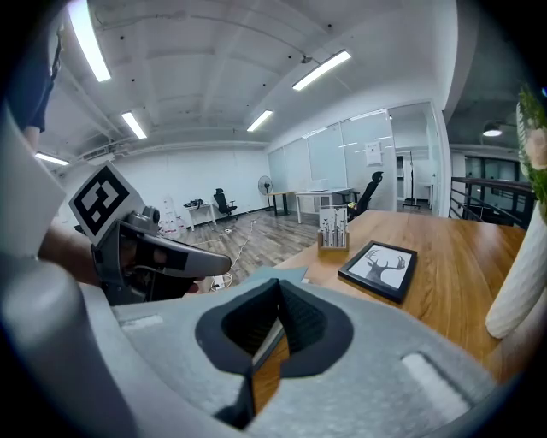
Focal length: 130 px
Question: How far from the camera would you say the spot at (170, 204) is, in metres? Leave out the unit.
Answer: 3.58

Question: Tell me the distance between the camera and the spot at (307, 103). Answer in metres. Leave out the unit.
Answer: 3.04

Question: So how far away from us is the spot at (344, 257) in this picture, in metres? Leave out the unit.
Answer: 0.36

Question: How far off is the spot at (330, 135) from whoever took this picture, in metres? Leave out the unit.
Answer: 2.97

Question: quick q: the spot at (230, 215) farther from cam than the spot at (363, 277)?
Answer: yes

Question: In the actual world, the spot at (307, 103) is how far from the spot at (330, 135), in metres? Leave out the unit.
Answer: 1.27

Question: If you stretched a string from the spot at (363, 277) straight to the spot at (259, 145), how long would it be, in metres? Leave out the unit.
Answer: 5.91

